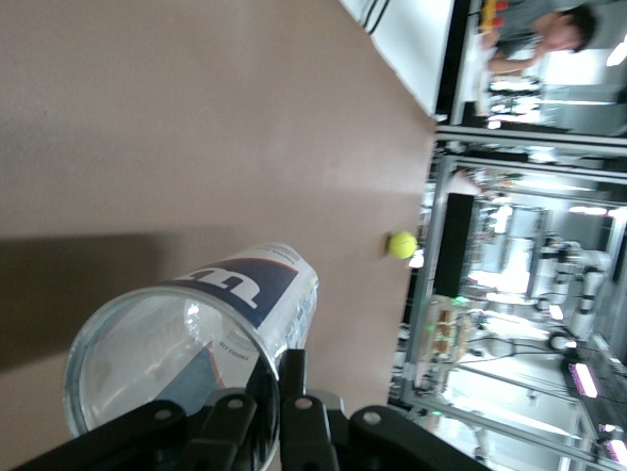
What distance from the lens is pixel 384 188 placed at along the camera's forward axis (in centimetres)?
91.9

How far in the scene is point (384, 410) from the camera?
0.114m

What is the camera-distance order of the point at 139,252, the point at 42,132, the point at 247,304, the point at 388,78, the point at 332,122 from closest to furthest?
1. the point at 247,304
2. the point at 42,132
3. the point at 139,252
4. the point at 332,122
5. the point at 388,78

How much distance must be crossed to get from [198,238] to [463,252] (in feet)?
5.682

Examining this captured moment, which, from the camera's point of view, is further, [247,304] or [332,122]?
[332,122]

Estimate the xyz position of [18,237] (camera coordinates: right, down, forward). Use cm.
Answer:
(-16.6, 0.1, 22.7)

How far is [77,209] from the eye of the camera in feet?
0.842

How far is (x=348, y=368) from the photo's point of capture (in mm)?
901

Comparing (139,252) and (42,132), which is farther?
(139,252)

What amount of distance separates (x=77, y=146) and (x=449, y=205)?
186.5 centimetres

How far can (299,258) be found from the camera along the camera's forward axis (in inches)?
10.32

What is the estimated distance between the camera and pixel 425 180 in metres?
1.342

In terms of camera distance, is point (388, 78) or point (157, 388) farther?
point (388, 78)

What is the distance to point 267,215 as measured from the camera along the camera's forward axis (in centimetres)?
47.3

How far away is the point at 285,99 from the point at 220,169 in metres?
0.137

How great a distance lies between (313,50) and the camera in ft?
1.650

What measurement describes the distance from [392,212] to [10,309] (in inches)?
34.55

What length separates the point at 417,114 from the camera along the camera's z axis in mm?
1093

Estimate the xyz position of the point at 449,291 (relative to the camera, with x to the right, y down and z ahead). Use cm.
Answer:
(64.7, 26.5, 196.8)

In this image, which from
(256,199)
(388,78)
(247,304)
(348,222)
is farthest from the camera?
(388,78)

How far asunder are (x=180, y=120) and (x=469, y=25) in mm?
1862

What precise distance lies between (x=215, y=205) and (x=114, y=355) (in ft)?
0.728

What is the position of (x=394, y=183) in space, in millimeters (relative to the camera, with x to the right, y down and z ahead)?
(192, -123, 982)
